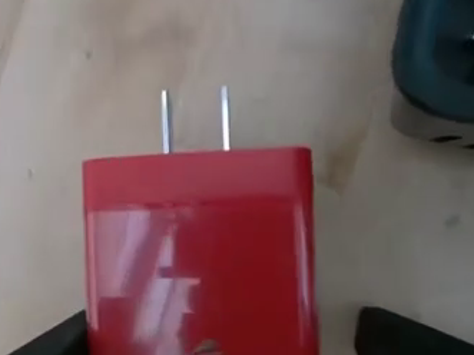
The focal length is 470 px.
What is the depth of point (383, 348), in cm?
9.6
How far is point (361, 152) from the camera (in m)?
0.103
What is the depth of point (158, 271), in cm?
8.3
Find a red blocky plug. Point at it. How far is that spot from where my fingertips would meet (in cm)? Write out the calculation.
Where the fingertips would meet: at (231, 323), depth ≈ 11.0 cm
Red blocky plug: at (199, 288), depth ≈ 8.2 cm
Forward = object depth − fingertip depth = 8.2 − 11.0 = -2.8 cm
Right of the fingertips ≈ -0.8 cm
Down from the fingertips ≈ -1.1 cm
Distance = √(forward² + right² + down²) = √((-2.8)² + (-0.8)² + (-1.1)²) = 3.1 cm
